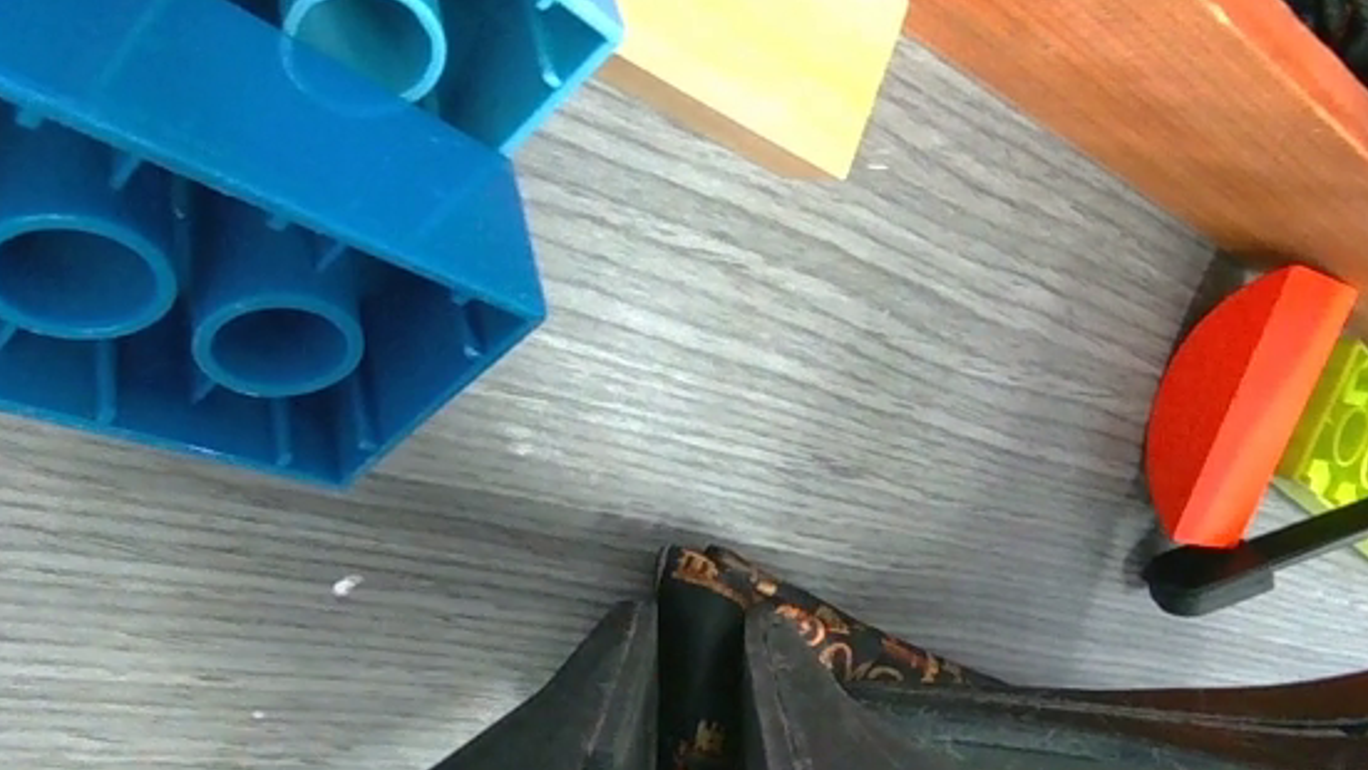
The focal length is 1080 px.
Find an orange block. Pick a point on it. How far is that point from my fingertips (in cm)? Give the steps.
Where the fingertips would meet: at (689, 629), depth ≈ 14.9 cm
Orange block: at (1250, 358), depth ≈ 19.4 cm
Ahead = object depth − fingertip depth = 19.4 − 14.9 = 4.5 cm
Right of the fingertips ≈ 10.1 cm
Down from the fingertips ≈ -4.3 cm
Distance = √(ahead² + right² + down²) = √(4.5² + 10.1² + (-4.3)²) = 11.9 cm
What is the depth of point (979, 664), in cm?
20.2
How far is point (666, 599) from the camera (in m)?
0.15
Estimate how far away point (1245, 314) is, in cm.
19.6
